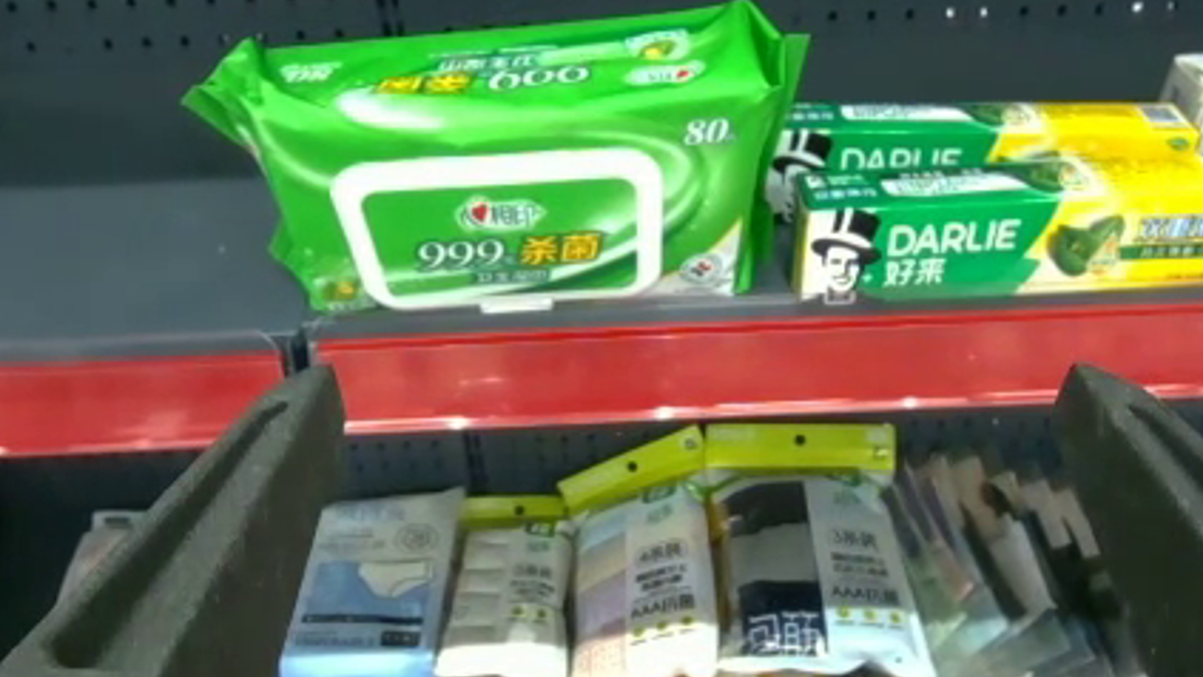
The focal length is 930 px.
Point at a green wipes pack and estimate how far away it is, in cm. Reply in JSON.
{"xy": [507, 169], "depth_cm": 32.3}
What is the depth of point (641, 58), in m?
0.337
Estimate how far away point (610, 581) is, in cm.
76.7
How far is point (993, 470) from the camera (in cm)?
91.3
